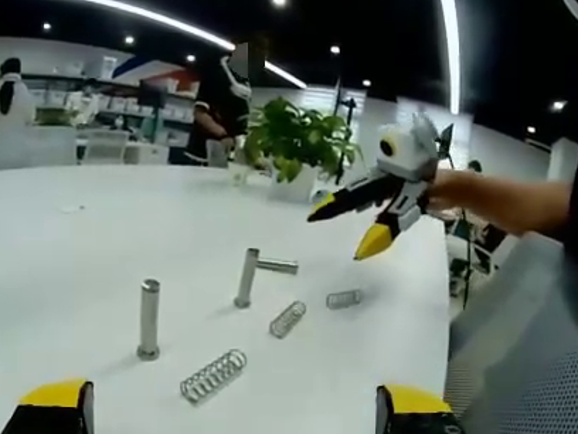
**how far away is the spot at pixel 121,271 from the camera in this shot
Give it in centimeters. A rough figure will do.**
I'd estimate 28 centimeters.

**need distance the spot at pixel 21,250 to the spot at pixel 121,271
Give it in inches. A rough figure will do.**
About 6 inches, straight-line.

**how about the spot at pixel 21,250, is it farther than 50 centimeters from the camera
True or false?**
false

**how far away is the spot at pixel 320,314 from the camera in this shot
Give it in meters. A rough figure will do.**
The depth is 0.30 meters.

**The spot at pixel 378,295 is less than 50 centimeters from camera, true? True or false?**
true

